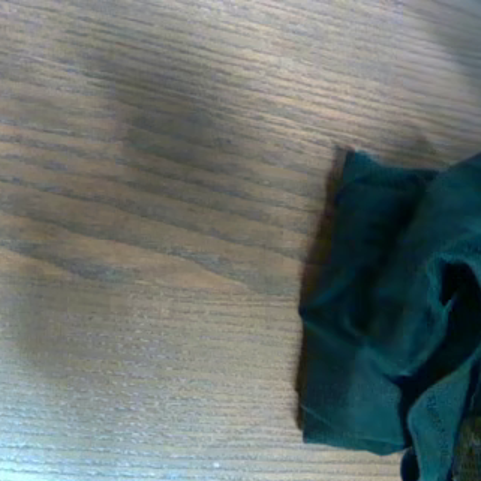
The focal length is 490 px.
* **fingertip distance (the cloth located at (448, 336)):** 14.4 cm
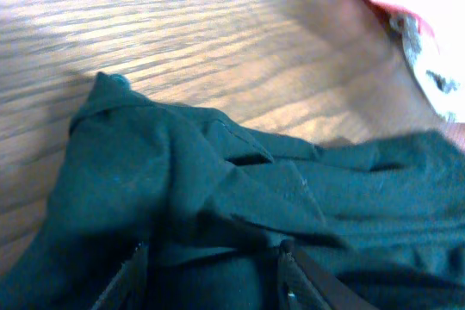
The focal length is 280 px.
* **fingertip distance (the cloth located at (185, 183)):** 3.3 cm
